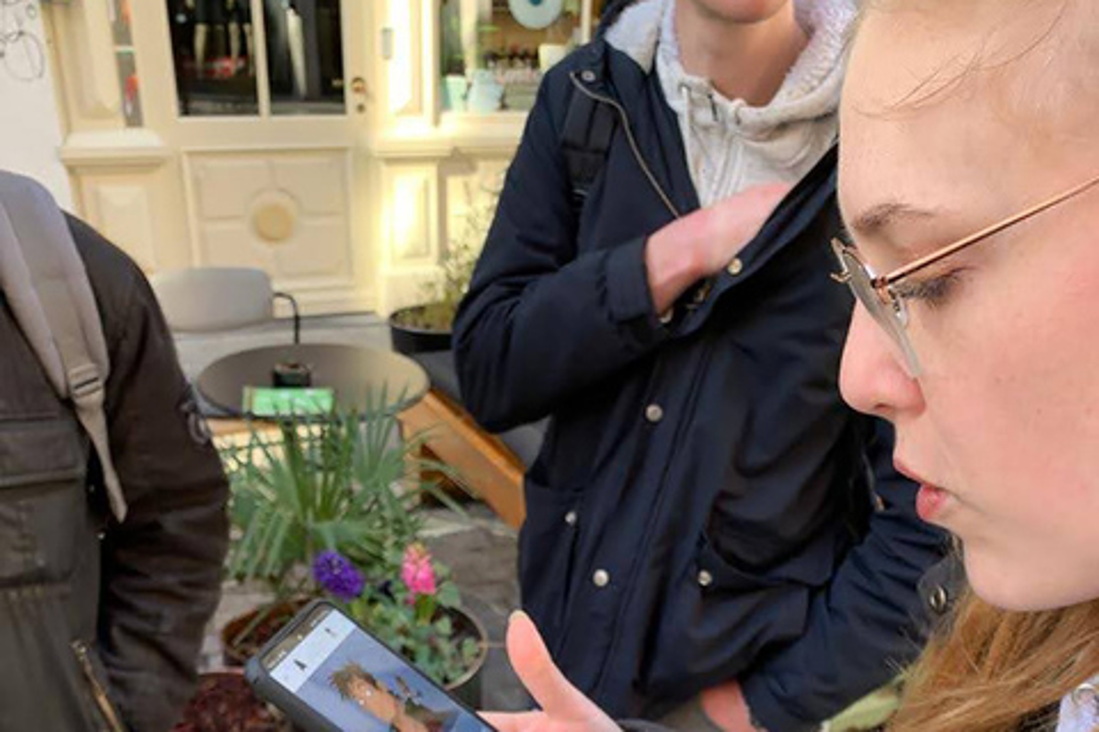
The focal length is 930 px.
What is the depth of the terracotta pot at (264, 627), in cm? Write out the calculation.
Opposite edges: (229, 666), (302, 596)
Physical size: about 24.2 cm
Apparent size = sqrt((302 - 229)^2 + (666 - 596)^2) = 101 px
Distance = focal length * physical size / apparent size = 930 * 24.2 / 101 = 222.8 cm
